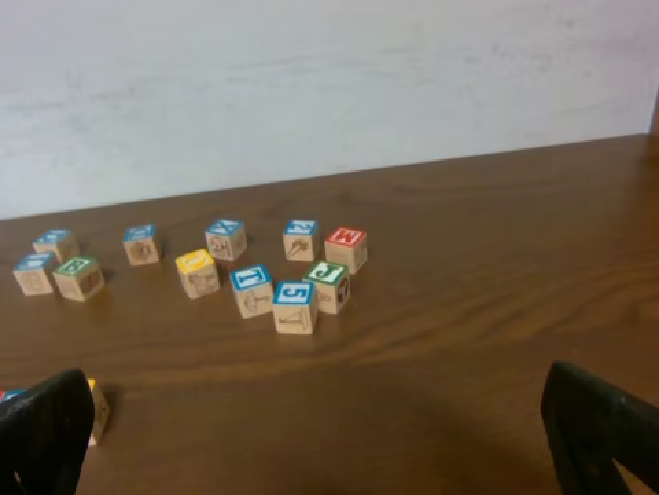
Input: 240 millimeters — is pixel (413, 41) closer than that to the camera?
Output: no
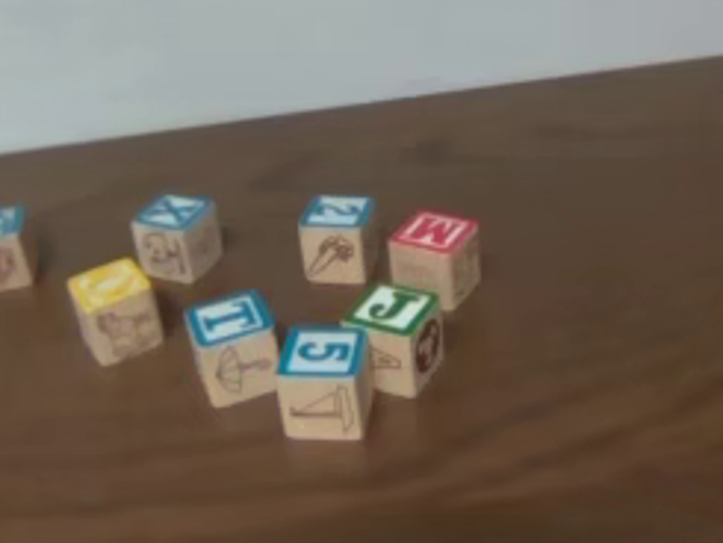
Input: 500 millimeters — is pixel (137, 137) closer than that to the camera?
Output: no
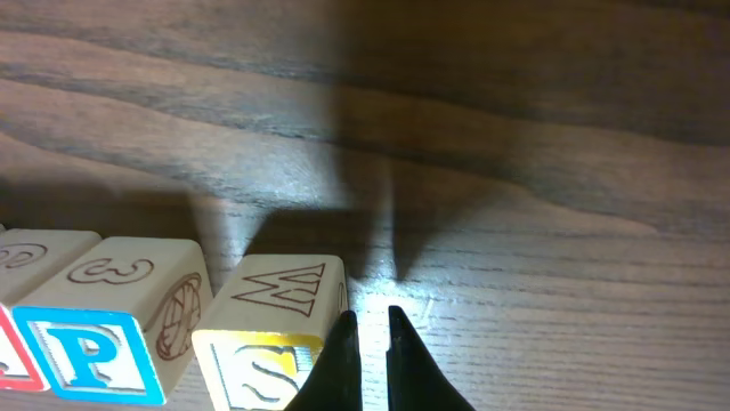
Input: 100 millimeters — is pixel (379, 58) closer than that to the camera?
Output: yes
